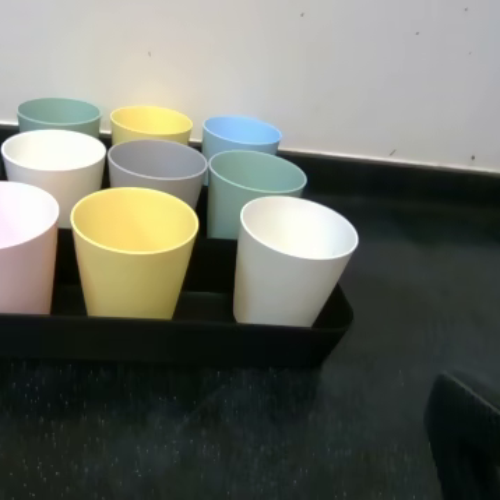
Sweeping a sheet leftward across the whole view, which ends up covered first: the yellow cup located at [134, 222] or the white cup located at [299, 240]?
The white cup

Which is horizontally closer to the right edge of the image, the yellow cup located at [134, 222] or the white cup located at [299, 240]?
The white cup

